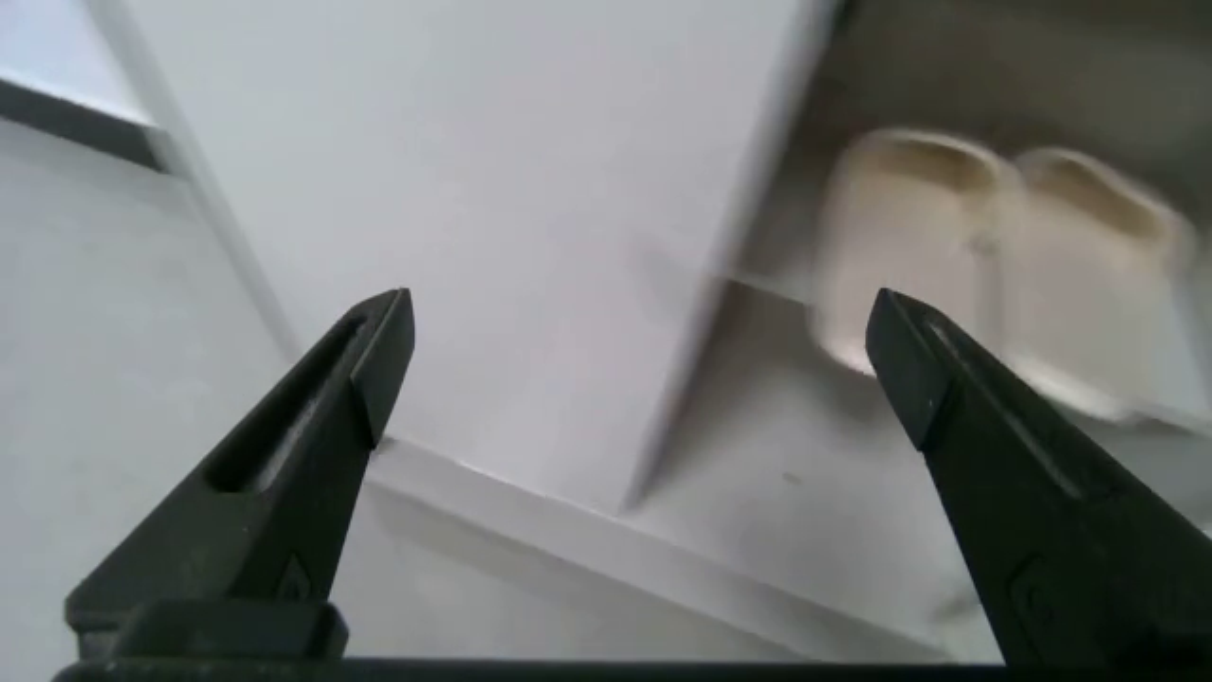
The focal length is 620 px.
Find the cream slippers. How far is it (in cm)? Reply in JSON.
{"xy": [1004, 266], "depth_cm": 34.4}
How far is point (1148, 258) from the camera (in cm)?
36.5
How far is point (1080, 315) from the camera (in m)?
0.330
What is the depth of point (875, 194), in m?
0.365
